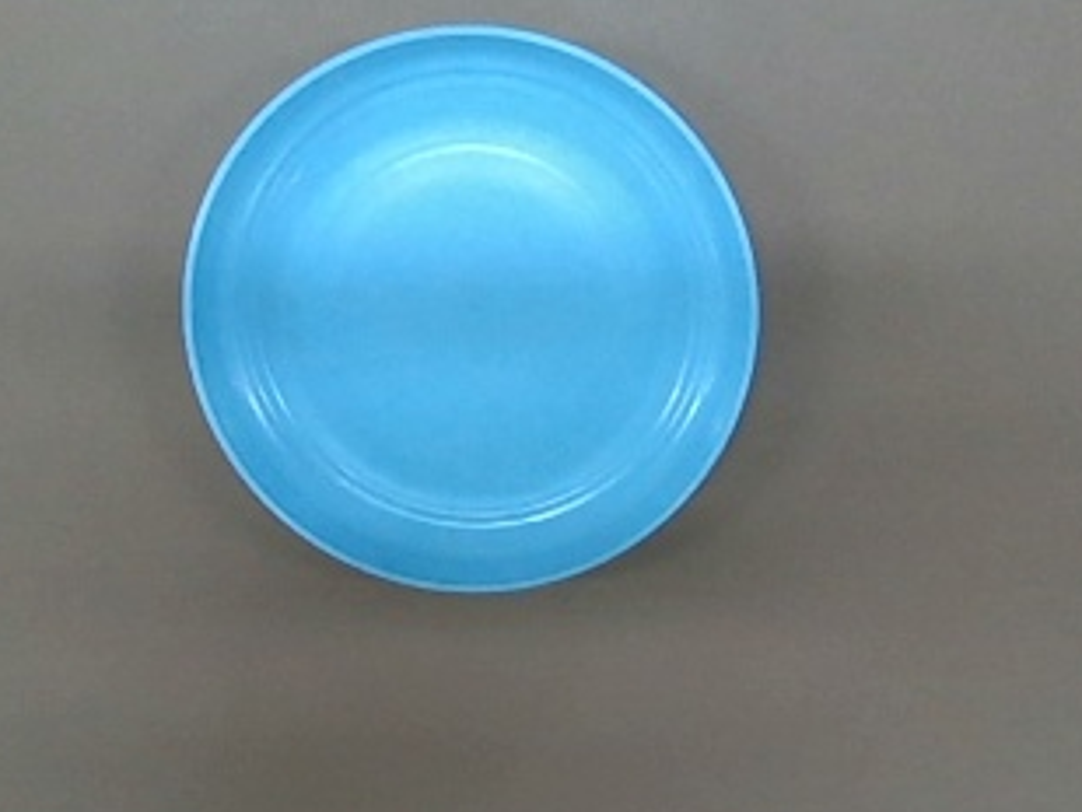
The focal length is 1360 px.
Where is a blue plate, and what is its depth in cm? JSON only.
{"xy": [470, 271], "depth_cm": 48.3}
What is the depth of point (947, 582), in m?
0.523
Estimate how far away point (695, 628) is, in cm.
52.8
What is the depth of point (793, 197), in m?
0.479
